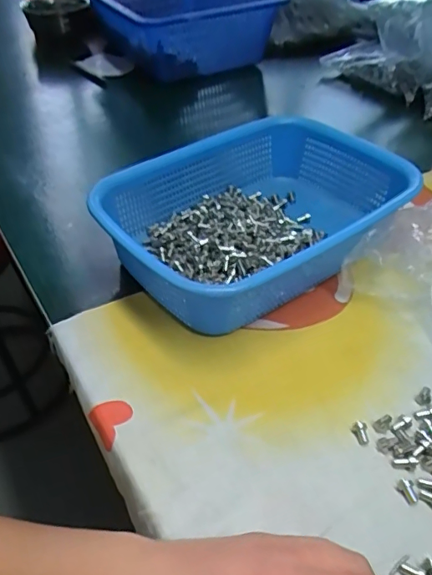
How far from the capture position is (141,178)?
507 millimetres

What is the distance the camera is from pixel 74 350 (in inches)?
16.76

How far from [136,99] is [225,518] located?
72.6 cm

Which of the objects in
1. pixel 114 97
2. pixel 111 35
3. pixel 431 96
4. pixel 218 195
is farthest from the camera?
pixel 111 35

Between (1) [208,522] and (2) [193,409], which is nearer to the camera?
(1) [208,522]

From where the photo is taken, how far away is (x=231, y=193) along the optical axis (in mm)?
576

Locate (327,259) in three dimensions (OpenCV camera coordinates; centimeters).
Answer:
(9.5, -2.4, 43.6)

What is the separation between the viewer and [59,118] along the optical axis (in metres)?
0.786

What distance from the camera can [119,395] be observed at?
0.386 m

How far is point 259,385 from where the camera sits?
1.284 ft

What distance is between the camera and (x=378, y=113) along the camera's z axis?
33.03 inches

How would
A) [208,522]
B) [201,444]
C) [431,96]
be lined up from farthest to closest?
[431,96] → [201,444] → [208,522]

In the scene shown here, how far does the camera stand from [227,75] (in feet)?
2.802

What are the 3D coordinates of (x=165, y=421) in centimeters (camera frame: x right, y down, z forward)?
(-3.7, 10.0, 36.9)

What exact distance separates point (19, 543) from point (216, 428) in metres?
0.146

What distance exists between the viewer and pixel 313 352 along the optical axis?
1.367 ft

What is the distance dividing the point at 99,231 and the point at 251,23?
0.452 metres

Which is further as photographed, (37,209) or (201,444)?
(37,209)

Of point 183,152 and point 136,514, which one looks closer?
point 136,514

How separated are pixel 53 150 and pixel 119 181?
270 mm

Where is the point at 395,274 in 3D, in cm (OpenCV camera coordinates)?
(16.7, -1.2, 47.7)

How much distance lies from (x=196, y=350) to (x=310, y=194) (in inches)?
9.69

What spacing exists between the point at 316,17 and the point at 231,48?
0.828 feet
